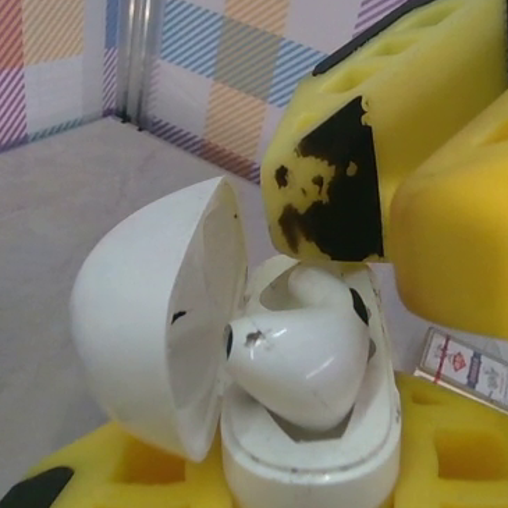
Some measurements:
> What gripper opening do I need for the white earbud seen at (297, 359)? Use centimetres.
1.3 cm
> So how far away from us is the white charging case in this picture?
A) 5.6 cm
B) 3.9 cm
A) 5.6 cm
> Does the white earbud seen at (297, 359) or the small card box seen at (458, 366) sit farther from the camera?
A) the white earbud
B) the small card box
B) the small card box
